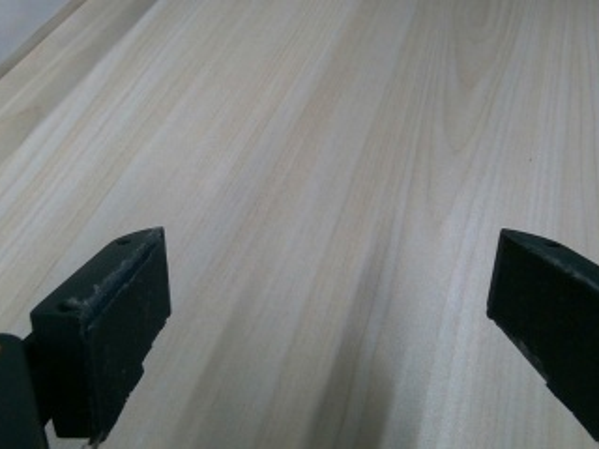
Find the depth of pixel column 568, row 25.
233 mm
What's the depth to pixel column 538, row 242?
85 mm
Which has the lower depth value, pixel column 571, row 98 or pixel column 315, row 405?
pixel column 315, row 405
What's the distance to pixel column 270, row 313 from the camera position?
136 mm
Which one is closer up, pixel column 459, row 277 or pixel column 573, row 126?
pixel column 459, row 277
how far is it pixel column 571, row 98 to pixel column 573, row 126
20 mm
